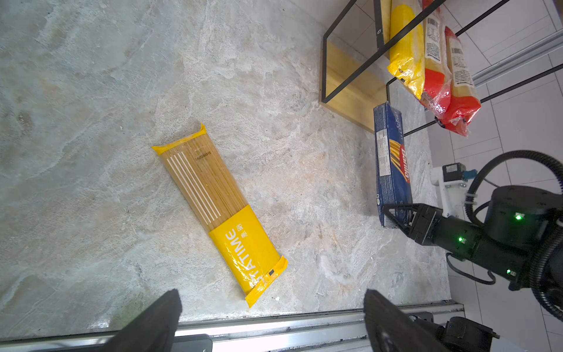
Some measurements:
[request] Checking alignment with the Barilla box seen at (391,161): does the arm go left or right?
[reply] right
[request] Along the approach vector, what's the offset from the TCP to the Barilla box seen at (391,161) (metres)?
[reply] 0.337
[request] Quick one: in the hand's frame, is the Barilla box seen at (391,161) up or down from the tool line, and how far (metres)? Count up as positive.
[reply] -0.064
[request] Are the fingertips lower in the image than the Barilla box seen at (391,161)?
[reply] yes
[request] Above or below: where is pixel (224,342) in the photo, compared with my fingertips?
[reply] below
